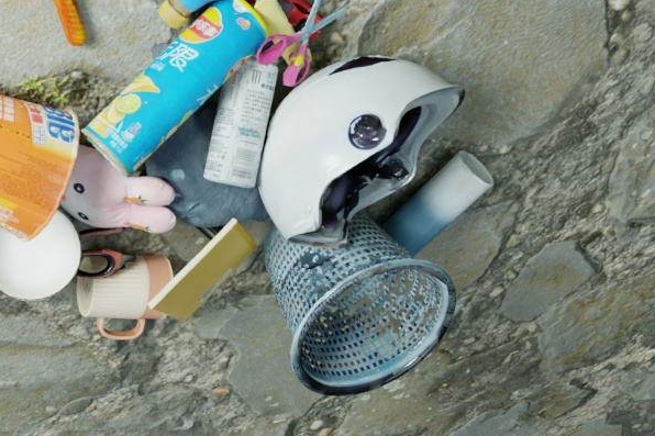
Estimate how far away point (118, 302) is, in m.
1.264
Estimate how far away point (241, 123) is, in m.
1.080
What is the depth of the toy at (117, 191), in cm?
114.6
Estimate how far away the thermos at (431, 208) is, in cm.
139.3
